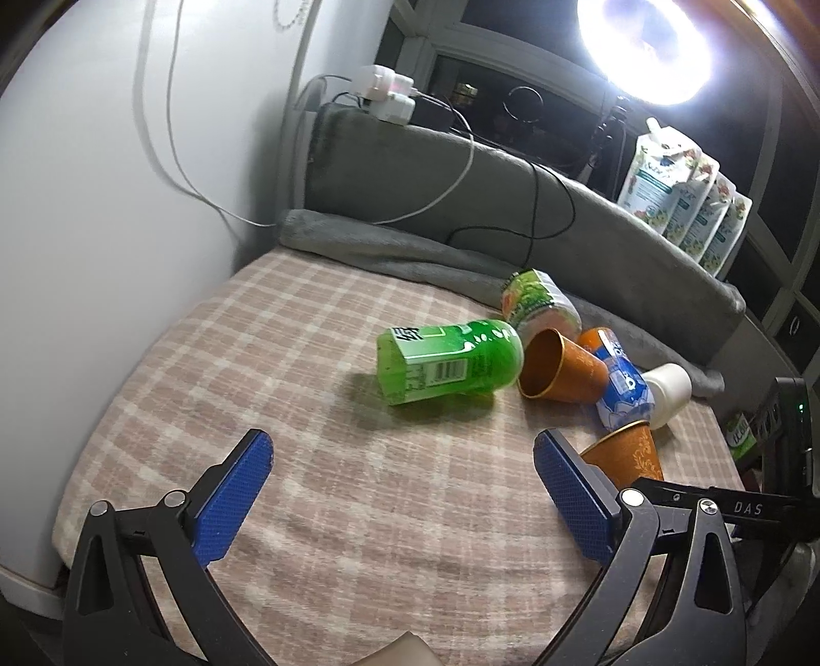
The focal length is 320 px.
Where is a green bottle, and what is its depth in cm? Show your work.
Location: (476, 357)
Edge pixels: (445, 326), (454, 393)
Size in the image = sqrt((454 - 445)^2 + (393 - 326)^2) = 68 px
Real size ≈ 5.4 cm
Distance = focal length * real size / size in the image = 320 * 5.4 / 68 = 25.4 cm
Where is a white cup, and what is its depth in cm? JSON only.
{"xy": [670, 384], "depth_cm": 27.9}
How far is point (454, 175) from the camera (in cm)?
37.4
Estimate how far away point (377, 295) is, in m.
0.373
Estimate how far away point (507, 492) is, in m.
0.216
